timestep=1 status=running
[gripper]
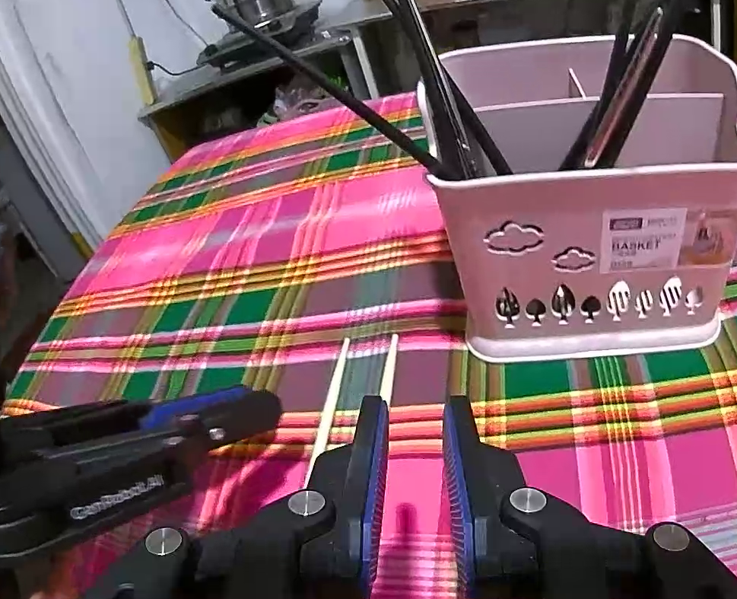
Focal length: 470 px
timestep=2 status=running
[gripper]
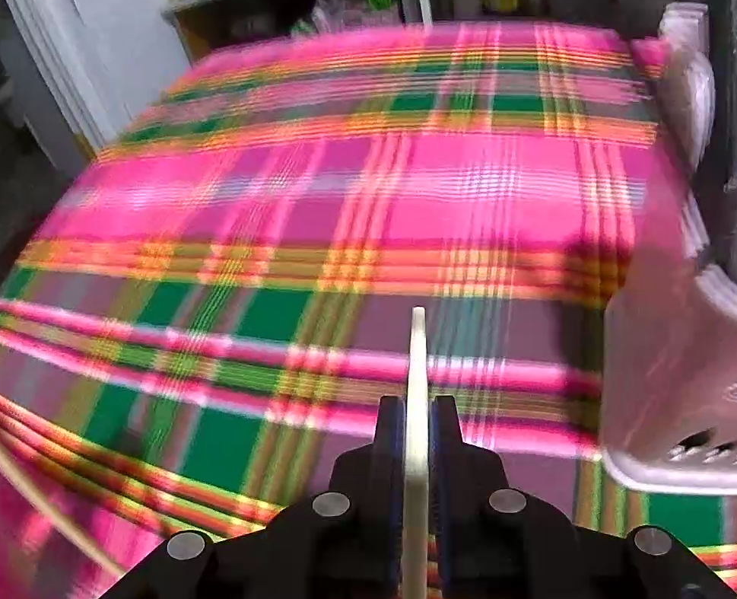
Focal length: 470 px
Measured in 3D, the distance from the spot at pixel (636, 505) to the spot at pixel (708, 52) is 15.4 centimeters.
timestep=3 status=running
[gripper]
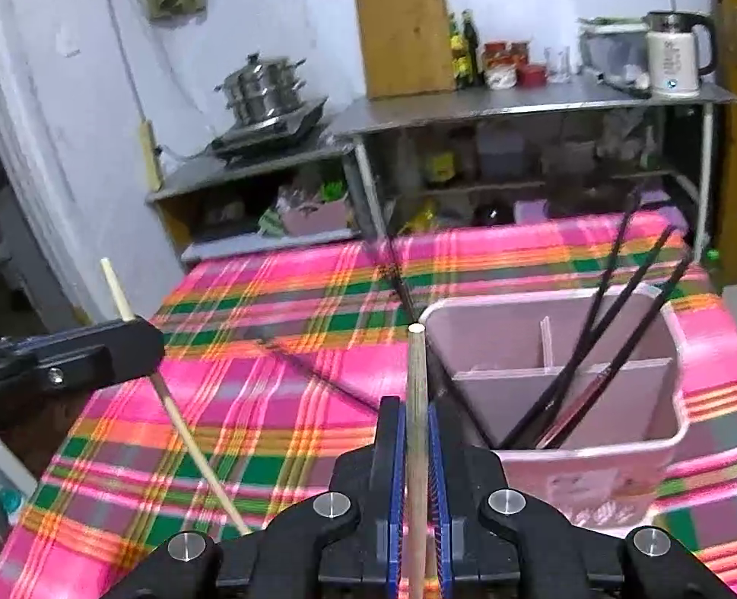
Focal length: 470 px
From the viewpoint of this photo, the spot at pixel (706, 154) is 103.3 centimeters away.
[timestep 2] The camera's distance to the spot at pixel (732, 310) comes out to 7.2 centimeters.
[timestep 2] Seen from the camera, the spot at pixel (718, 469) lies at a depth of 13.0 centimeters.
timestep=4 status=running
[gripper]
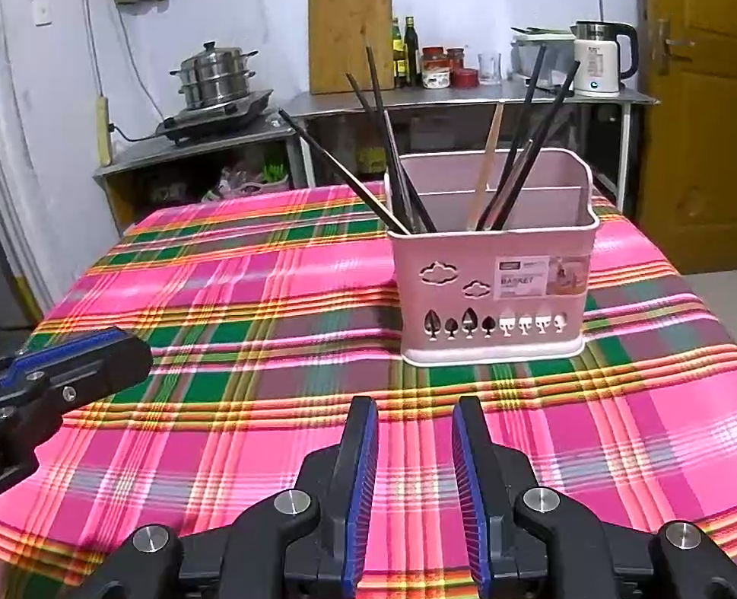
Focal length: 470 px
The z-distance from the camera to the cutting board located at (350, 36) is 151.2 centimeters.
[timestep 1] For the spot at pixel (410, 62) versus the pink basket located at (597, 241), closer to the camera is the pink basket located at (597, 241).
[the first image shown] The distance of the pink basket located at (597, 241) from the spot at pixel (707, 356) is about 9.8 centimeters.
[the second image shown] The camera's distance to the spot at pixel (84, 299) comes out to 28.9 centimeters.
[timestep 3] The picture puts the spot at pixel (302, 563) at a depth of 6.4 centimeters.
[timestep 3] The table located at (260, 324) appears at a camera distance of 57.8 centimeters.
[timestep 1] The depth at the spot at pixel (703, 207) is 15.4 centimeters.
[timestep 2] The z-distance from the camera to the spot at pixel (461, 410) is 18.6 centimeters.
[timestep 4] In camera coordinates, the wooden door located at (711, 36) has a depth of 107.4 centimeters.
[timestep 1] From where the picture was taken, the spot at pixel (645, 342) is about 21.4 centimeters away.
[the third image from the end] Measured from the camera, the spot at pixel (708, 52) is 7.2 centimeters away.
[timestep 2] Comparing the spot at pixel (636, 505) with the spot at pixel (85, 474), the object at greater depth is the spot at pixel (85, 474).
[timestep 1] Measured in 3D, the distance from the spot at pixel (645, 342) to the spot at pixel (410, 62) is 143.1 centimeters.
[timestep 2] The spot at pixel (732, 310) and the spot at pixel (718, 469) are 10.2 centimeters apart.
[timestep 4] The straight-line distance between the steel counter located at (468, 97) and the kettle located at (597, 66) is 41.1 centimeters.
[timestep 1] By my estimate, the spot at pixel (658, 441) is 18.0 centimeters from the camera.
